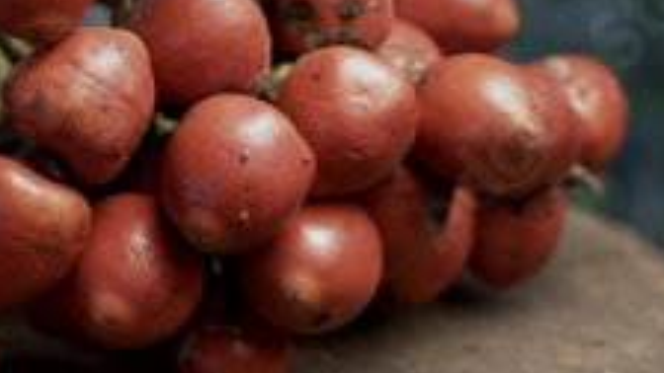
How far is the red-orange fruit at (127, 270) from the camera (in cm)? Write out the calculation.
Edges: (153, 196), (64, 334)
True size ≈ 4.0 cm
Size in the image = √((153 − 64)² + (334 − 196)²) = 164 px
Focal length ≈ 2770 px
Distance = focal length × true size / size in the image = 2770 × 4.0 / 164 = 67.6 cm
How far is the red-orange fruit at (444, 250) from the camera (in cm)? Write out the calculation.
Edges: (473, 193), (391, 304)
True size ≈ 3.7 cm
Size in the image = √((473 − 391)² + (304 − 193)²) = 138 px
Distance = focal length × true size / size in the image = 2770 × 3.7 / 138 = 74.3 cm
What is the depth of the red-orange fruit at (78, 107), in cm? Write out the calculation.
Edges: (138, 37), (42, 149)
True size ≈ 3.5 cm
Size in the image = √((138 − 42)² + (149 − 37)²) = 148 px
Distance = focal length × true size / size in the image = 2770 × 3.5 / 148 = 65.5 cm
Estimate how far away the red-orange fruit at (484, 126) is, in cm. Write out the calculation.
Edges: (417, 129), (579, 129)
True size ≈ 4.2 cm
Size in the image = 579 − 417 = 162 px
Distance = focal length × true size / size in the image = 2770 × 4.2 / 162 = 71.8 cm
